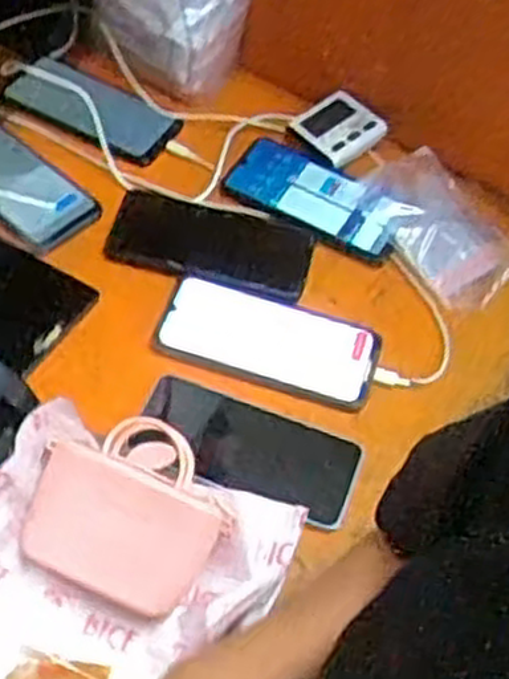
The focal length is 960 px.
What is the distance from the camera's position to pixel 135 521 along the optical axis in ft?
1.964

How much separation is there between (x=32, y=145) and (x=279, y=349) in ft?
1.054

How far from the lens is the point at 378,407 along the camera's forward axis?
0.746 meters

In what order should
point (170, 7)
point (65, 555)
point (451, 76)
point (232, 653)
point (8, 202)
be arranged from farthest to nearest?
point (451, 76)
point (170, 7)
point (8, 202)
point (65, 555)
point (232, 653)

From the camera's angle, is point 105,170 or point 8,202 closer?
point 8,202

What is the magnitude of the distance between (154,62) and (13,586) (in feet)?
1.768

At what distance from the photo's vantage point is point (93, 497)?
23.57 inches

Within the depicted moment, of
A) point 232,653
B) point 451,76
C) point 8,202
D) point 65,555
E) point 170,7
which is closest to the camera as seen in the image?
point 232,653

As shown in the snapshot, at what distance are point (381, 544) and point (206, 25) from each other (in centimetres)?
59.5

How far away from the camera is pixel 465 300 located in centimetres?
84.8

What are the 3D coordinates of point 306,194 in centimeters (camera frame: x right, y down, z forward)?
(4.6, -12.9, 87.7)

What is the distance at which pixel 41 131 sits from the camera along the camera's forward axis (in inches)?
35.41

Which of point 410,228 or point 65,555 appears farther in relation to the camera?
point 410,228

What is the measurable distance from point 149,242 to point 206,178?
0.323 feet

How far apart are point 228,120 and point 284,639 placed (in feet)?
2.082

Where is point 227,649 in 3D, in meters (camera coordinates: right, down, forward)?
(-0.011, 0.130, 0.392)

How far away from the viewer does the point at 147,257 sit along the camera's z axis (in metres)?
0.814

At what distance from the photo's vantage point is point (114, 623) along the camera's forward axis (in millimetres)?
610

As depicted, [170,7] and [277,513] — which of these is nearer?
[277,513]

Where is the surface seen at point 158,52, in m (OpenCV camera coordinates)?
(-0.092, -0.269, 0.920)

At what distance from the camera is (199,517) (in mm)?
599

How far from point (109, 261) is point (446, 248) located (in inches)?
11.56

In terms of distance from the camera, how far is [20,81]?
34.77 inches
